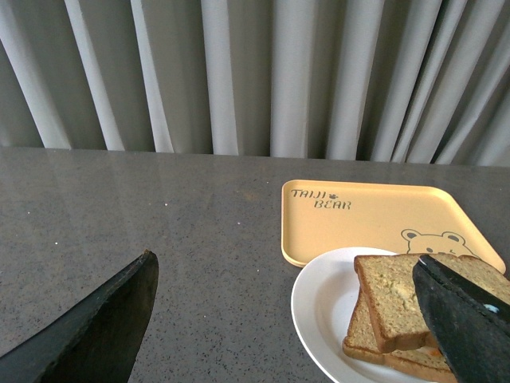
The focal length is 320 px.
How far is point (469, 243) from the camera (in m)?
0.47
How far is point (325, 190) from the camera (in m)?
0.59
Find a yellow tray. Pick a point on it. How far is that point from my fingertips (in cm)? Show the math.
Where the fingertips would meet: pixel (282, 262), depth ≈ 10.2 cm
Yellow tray: pixel (328, 215), depth ≈ 53.0 cm
Forward = object depth - fingertip depth = 53.0 - 10.2 = 42.8 cm
Right of the fingertips ≈ 11.4 cm
Down from the fingertips ≈ 1.2 cm
Total distance = sqrt(forward^2 + right^2 + down^2) = sqrt(42.8^2 + 11.4^2 + 1.2^2) = 44.3 cm
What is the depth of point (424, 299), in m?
0.10
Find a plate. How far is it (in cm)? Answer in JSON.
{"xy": [327, 286], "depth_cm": 38.5}
